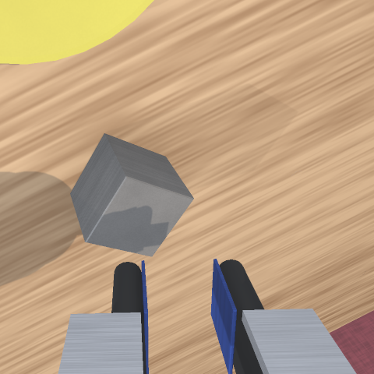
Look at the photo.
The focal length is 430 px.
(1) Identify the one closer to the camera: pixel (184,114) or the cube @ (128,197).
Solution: The cube @ (128,197).
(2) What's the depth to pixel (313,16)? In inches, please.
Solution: 9.6 inches.
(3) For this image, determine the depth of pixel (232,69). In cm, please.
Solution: 24.3 centimetres.
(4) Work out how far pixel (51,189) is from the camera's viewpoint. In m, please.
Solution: 0.240 metres.
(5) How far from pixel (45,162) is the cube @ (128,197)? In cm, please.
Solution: 5.6 centimetres.
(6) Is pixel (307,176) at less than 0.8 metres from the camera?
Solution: Yes.
